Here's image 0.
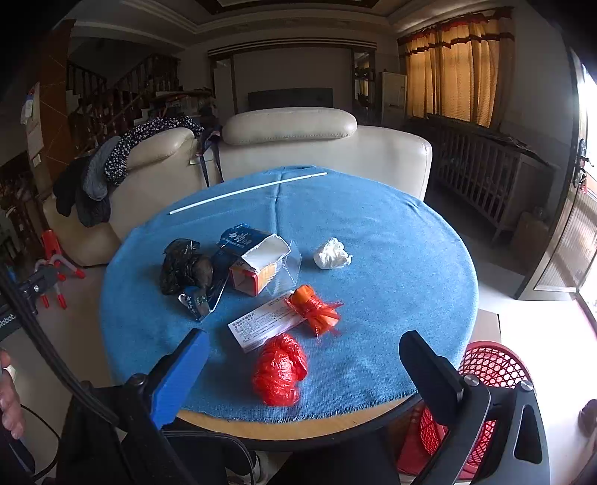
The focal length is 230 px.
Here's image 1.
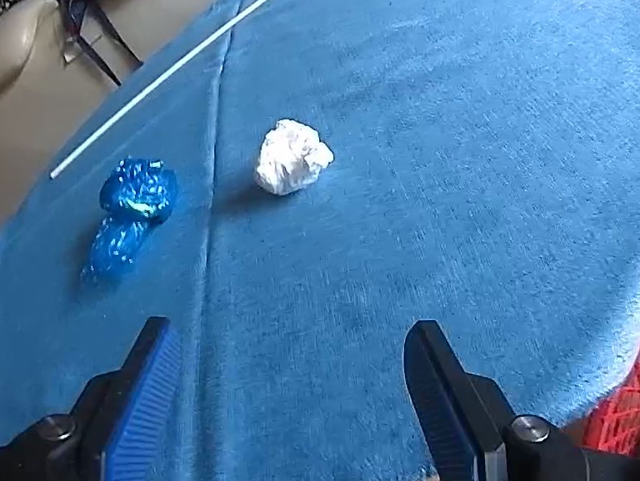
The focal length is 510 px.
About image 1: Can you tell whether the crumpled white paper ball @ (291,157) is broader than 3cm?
yes

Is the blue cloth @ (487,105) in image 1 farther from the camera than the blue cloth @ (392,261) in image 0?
no

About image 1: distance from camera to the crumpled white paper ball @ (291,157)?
38.2cm

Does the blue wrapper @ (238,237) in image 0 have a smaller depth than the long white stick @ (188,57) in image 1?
yes

